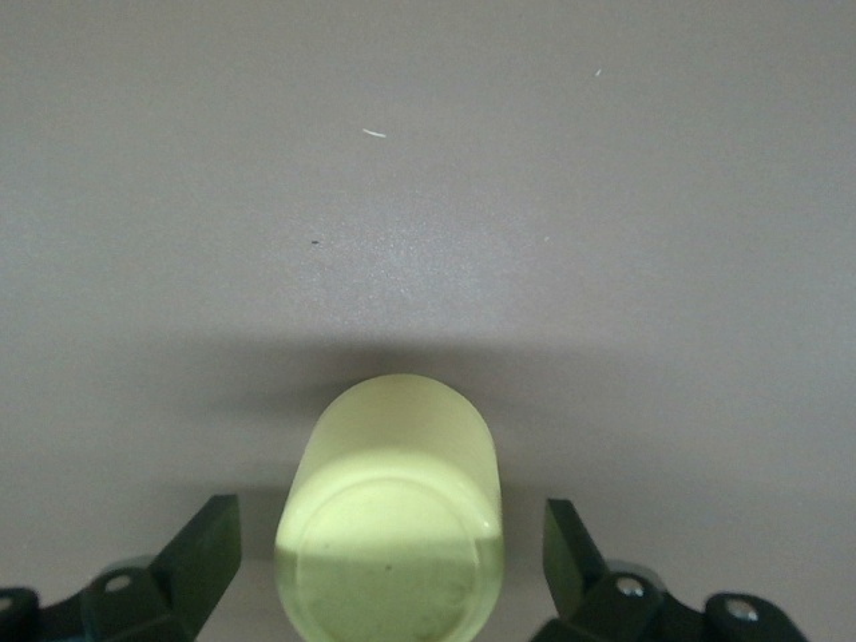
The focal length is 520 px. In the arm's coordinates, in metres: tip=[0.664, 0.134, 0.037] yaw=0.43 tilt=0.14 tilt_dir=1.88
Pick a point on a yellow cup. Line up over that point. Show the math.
Yellow cup: pixel (391, 531)
Where the gripper would land: (397, 511)
Error right in the picture ≈ 0.001 m
Error up in the picture ≈ 0.009 m, ignoring height (the point only appears below the landing spot because of the viewpoint)
Picture right, in the arm's axes = (cos(yaw), sin(yaw)) = (cos(0.43), sin(0.43)) = (0.909, 0.417)
Picture up, in the arm's axes = (-sin(yaw), cos(yaw)) = (-0.417, 0.909)
Move = error right × picture right + error up × picture up = 0.001 × (0.909, 0.417) + 0.009 × (-0.417, 0.909) = (-0.003, 0.009) m
Goal = tip + move = (0.664, 0.134) + (-0.003, 0.009) = (0.661, 0.143) m
Length of the move = √((-0.003)² + 0.009²) = 0.009 m
Lined up already (within 0.02 m)? 0.009 < 0.02, so yes
